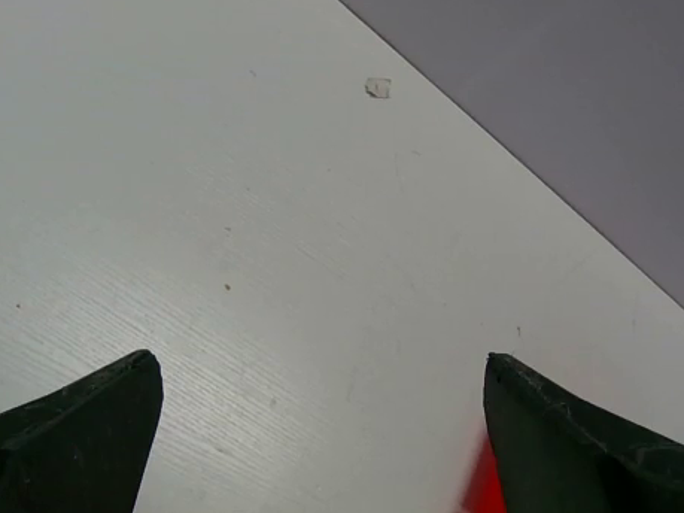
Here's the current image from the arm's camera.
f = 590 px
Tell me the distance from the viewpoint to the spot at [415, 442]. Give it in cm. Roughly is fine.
The camera is 47 cm from the spot at [415, 442].
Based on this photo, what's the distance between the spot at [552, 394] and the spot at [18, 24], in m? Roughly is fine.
They're about 0.45 m apart.
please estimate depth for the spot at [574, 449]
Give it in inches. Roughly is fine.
Depth: 3 in.
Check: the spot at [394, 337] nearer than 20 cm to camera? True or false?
False.
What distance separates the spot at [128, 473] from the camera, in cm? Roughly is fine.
It's 13 cm away.
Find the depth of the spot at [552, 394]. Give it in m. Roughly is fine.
Roughly 0.11 m.
